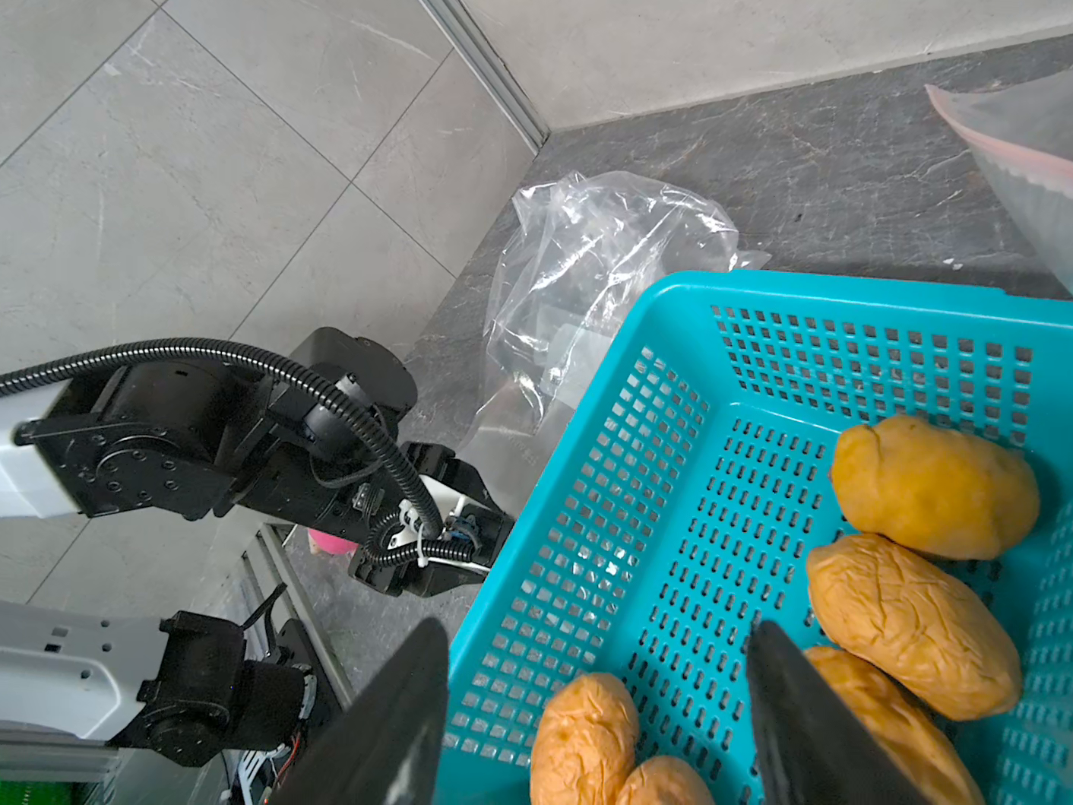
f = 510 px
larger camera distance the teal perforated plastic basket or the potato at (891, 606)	The teal perforated plastic basket
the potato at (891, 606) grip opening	4.7 centimeters
